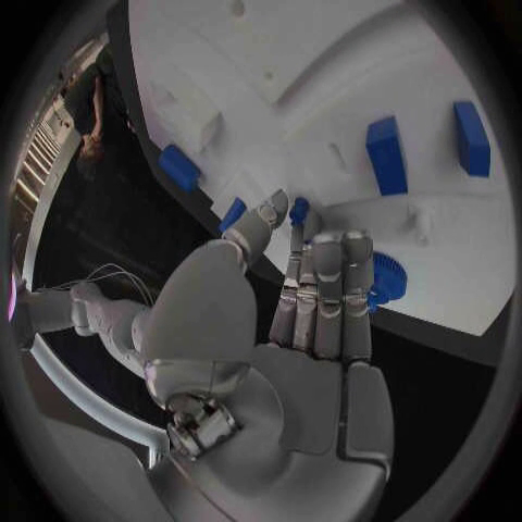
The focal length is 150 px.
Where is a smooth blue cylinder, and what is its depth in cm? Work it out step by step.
Pixel: (178, 168)
Endpoints: (170, 178), (189, 159)
Apparent size = √((189 - 170)² + (178 - 159)²) = 27 px
True size ≈ 3.2 cm
Distance from the camera = focal length · true size / apparent size = 150 · 3.2 / 27 = 17.8 cm
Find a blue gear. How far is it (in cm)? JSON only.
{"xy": [390, 283], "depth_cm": 10.2}
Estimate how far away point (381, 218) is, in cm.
8.1
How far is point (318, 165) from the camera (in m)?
0.079
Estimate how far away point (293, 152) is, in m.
0.082
